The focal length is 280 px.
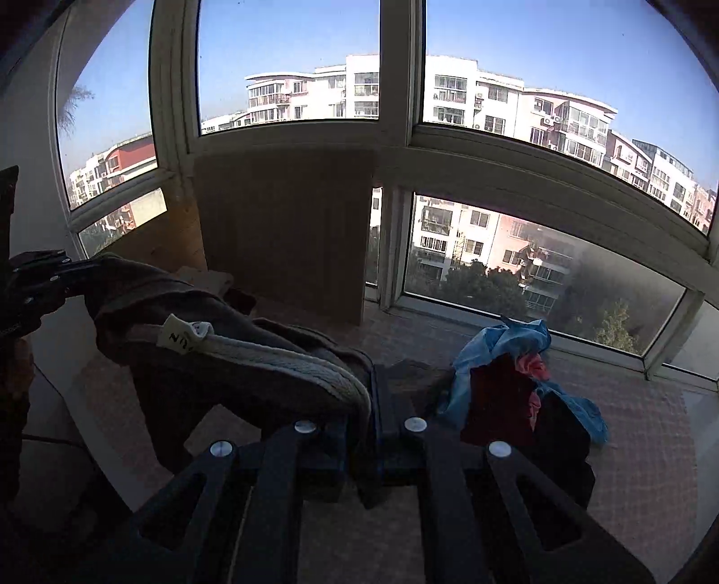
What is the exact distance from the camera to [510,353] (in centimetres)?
48.0

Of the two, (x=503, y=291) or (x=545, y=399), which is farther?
(x=503, y=291)

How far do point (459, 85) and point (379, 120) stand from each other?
177 millimetres

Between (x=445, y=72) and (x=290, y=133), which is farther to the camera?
(x=290, y=133)

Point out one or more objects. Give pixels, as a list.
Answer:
- patterned floor covering (638, 449)

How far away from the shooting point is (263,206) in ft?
1.982

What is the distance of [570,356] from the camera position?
569 mm

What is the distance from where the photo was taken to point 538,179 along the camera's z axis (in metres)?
0.386

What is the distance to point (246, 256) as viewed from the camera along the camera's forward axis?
70.2 centimetres

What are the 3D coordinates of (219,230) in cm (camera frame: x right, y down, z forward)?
(-40.1, -19.2, 69.3)

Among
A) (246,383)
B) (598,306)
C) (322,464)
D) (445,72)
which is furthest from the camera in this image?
(598,306)

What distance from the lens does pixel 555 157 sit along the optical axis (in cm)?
38.0

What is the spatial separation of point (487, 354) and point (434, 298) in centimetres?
23.3

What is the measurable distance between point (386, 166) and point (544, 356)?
58.4 cm

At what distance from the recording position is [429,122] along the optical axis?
46.1 centimetres

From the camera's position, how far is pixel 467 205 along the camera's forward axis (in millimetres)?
486

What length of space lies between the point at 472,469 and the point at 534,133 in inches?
22.62

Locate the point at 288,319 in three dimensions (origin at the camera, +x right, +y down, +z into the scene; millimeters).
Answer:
(-185, 55, 686)
